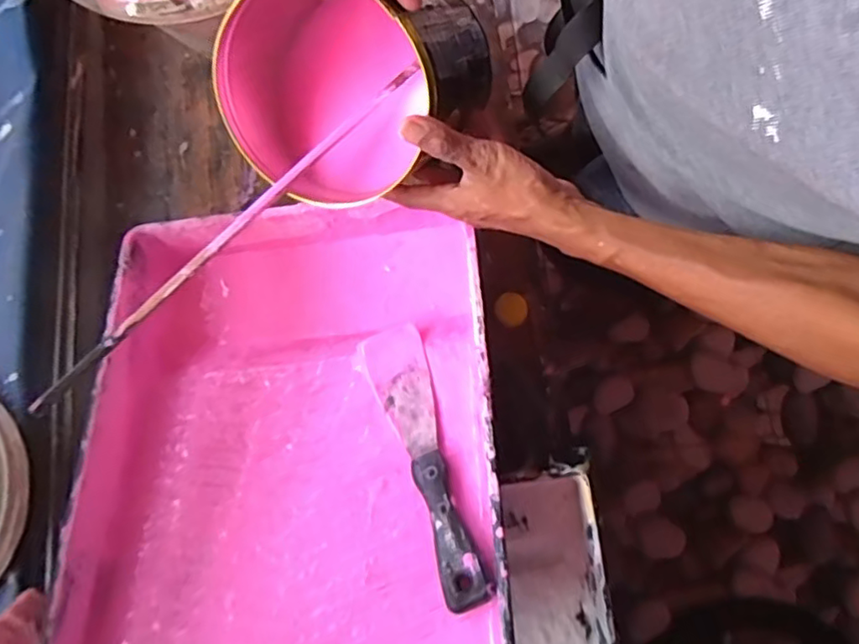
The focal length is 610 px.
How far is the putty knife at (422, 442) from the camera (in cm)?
43.0
